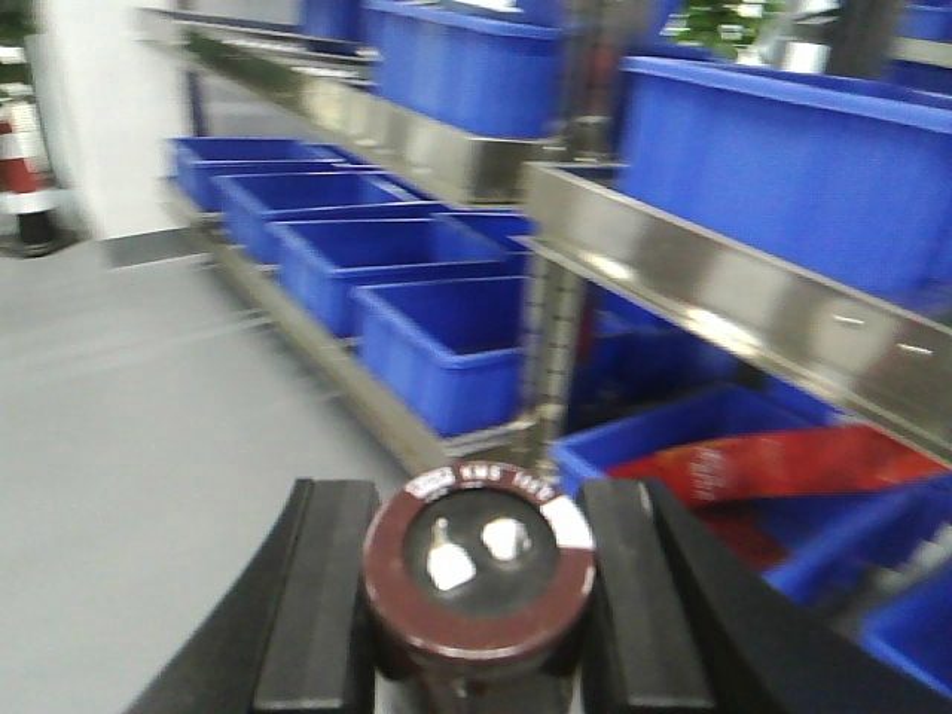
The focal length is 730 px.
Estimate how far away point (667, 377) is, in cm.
152.4
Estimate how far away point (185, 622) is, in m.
1.312
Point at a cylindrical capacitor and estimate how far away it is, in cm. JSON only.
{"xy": [481, 561], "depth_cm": 10.3}
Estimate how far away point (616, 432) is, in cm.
112.9
